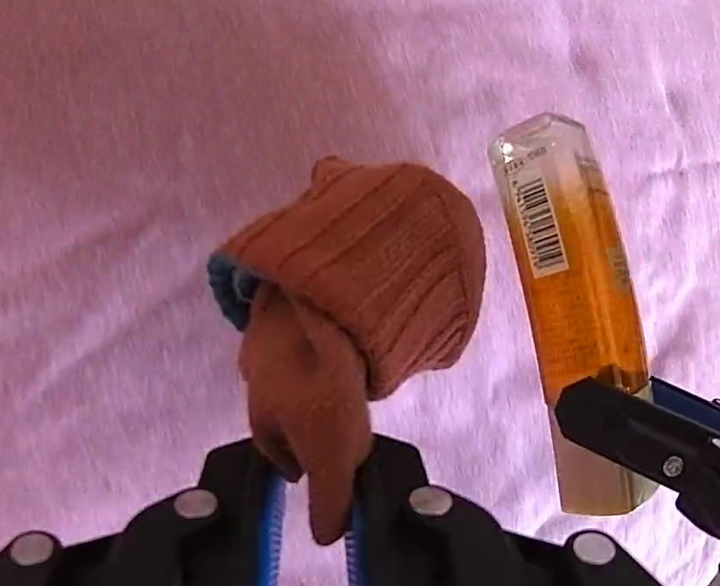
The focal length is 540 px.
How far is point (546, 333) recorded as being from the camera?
168 mm

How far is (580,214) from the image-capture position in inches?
6.28

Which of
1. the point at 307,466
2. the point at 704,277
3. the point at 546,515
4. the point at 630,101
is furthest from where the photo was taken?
the point at 704,277

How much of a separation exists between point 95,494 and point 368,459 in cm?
11.4

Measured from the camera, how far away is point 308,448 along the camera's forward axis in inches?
3.19

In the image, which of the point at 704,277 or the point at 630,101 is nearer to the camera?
the point at 630,101

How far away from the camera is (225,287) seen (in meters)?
0.094

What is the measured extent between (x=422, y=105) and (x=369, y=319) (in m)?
0.142

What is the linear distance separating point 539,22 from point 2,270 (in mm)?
262

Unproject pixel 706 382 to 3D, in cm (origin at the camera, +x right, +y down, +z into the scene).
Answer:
(23.8, 6.3, 30.5)

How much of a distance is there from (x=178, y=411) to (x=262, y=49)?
128 millimetres

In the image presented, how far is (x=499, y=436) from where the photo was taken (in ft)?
0.718

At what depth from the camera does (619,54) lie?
0.268 meters

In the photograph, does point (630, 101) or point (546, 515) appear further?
point (630, 101)

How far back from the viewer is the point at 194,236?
16.4 cm

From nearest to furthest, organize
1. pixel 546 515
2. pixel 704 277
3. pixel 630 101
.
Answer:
pixel 546 515, pixel 630 101, pixel 704 277

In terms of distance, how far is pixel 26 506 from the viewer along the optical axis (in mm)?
139

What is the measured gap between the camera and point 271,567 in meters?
0.071

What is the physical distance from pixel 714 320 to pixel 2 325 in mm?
396

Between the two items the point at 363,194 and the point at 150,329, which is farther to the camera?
the point at 150,329

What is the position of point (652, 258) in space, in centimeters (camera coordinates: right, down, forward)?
(16.9, -1.8, 27.4)

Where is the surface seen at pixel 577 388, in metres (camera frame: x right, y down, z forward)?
(0.067, 0.029, 0.152)

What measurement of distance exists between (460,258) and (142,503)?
0.131 m
